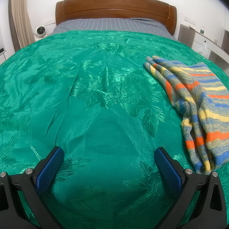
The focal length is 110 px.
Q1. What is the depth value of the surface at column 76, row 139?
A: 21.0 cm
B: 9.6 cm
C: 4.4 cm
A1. B

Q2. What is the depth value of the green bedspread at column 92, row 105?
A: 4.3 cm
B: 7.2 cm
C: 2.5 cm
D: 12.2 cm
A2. D

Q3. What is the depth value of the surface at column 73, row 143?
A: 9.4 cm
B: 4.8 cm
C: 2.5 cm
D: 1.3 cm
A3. A

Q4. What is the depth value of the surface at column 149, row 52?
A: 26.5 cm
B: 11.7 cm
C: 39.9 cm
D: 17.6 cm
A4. A

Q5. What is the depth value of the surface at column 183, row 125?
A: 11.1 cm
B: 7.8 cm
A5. A

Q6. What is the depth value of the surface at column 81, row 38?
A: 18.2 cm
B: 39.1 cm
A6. B

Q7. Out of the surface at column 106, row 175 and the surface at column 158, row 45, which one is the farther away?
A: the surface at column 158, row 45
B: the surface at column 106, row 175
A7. A

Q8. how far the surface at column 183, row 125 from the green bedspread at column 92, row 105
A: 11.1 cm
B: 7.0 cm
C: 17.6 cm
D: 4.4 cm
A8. A

